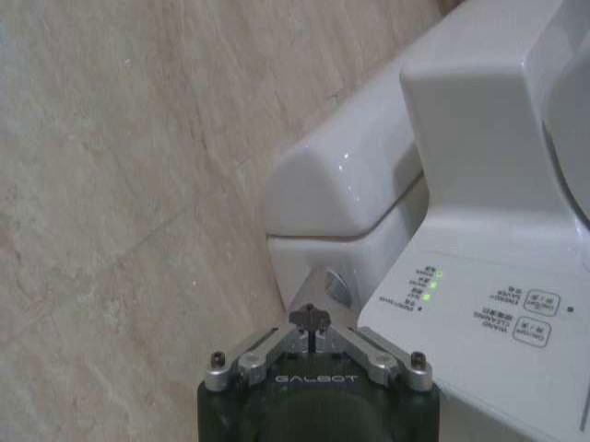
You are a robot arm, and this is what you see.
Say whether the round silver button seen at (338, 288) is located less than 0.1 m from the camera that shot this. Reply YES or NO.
NO

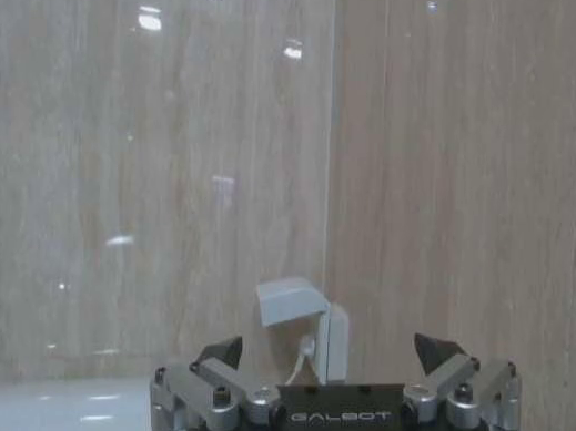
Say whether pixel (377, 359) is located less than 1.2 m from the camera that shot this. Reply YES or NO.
YES

